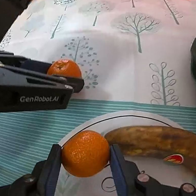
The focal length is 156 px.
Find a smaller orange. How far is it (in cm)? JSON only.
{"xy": [85, 153], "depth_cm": 10.7}
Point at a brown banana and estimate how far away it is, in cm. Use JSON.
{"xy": [163, 143], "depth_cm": 12.5}
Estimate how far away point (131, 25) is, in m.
0.253
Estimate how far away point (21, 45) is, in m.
0.299
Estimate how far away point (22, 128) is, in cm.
20.3
